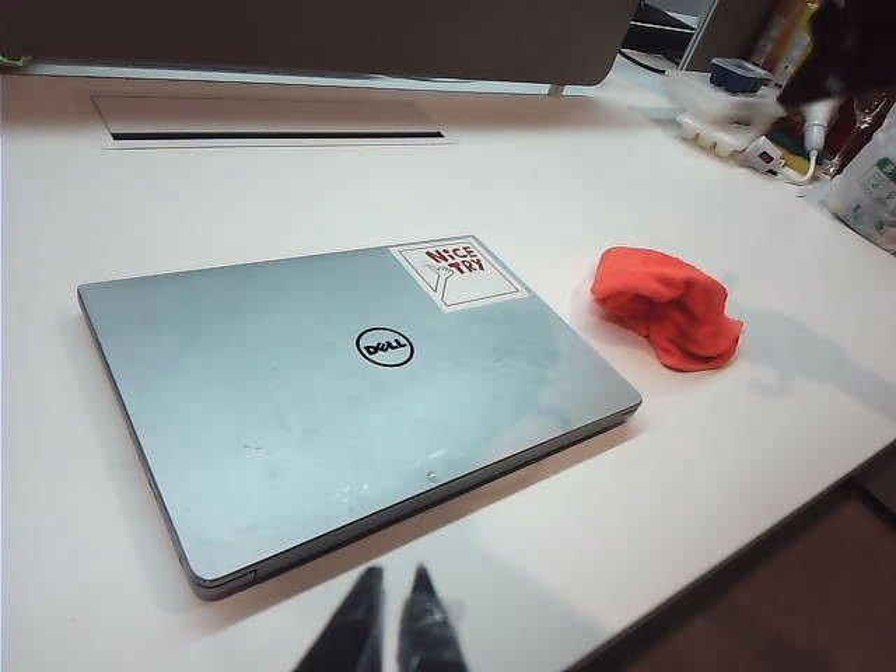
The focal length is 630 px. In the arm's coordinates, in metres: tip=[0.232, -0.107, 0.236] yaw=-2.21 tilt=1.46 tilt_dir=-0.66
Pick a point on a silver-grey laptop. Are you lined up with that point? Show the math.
Silver-grey laptop: at (352, 422)
Going straight down, the gripper lands: below the picture
Error right in the picture ≈ -0.018 m
Error up in the picture ≈ 0.226 m
Picture right, in the arm's axes = (cos(yaw), sin(yaw)) = (cos(-2.21), sin(-2.21)) = (-0.597, -0.803)
Picture up, in the arm's axes = (-sin(yaw), cos(yaw)) = (0.803, -0.597)
Move = error right × picture right + error up × picture up = -0.018 × (-0.597, -0.803) + 0.226 × (0.803, -0.597) = (0.192, -0.120) m
New position = tip + move = (0.232, -0.107) + (0.192, -0.120) = (0.424, -0.227) m
Length of the move = √(0.192² + (-0.120)²) = 0.226 m
Lined up (within 0.02 m)? 0.226 ≥ 0.02, so no
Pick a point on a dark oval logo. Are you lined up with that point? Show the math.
Dark oval logo: at (385, 346)
Going straight down, the gripper lands: below the picture
Error right in the picture ≈ -0.007 m
Error up in the picture ≈ 0.300 m
Picture right, in the arm's axes = (cos(yaw), sin(yaw)) = (cos(-2.21), sin(-2.21)) = (-0.597, -0.803)
Picture up, in the arm's axes = (-sin(yaw), cos(yaw)) = (0.803, -0.597)
Move = error right × picture right + error up × picture up = -0.007 × (-0.597, -0.803) + 0.300 × (0.803, -0.597) = (0.245, -0.173) m
New position = tip + move = (0.232, -0.107) + (0.245, -0.173) = (0.477, -0.280) m
Length of the move = √(0.245² + (-0.173)²) = 0.300 m
Lined up (within 0.02 m)? 0.300 ≥ 0.02, so no
